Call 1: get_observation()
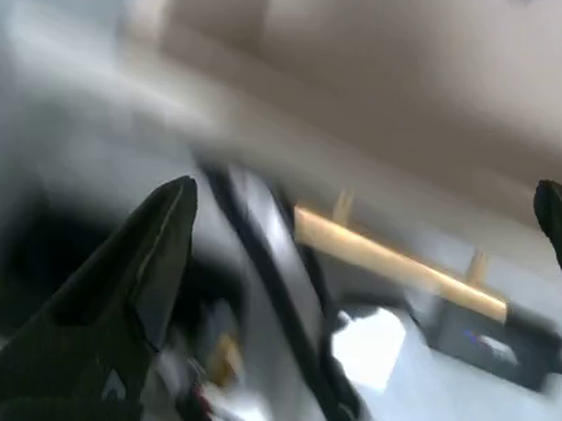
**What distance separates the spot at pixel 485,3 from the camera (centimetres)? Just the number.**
35.2

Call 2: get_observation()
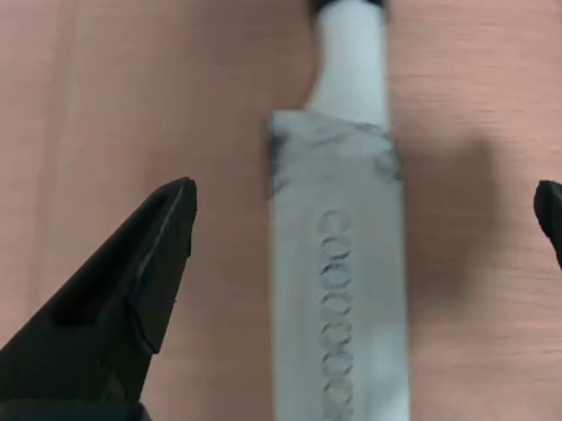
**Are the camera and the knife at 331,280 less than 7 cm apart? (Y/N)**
N

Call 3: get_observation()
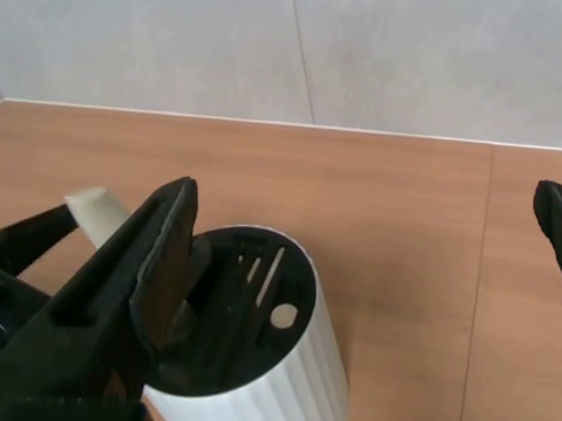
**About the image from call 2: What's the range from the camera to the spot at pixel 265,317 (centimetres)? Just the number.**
17.8

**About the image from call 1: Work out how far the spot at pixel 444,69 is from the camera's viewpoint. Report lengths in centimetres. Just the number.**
35.7

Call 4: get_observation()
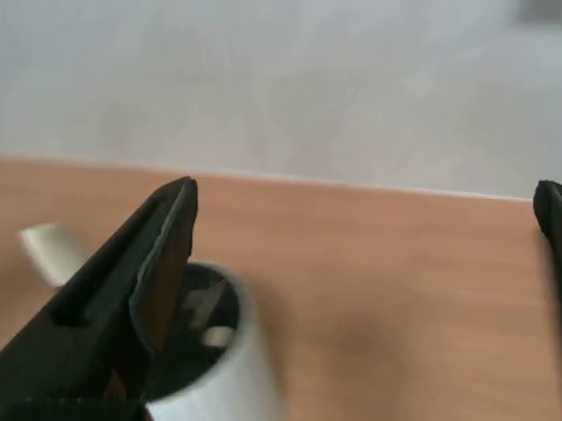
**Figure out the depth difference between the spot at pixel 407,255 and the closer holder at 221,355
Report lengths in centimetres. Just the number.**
35.4

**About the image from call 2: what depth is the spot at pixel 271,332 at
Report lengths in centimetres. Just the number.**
17.6

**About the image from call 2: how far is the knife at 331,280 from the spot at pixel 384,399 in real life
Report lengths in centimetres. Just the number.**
4.7

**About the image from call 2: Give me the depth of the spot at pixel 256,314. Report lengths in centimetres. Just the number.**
17.8

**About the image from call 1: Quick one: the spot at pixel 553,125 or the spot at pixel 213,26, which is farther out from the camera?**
spot at pixel 553,125

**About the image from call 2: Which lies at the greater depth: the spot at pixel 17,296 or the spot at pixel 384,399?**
spot at pixel 17,296

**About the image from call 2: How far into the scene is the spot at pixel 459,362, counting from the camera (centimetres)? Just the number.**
17.0

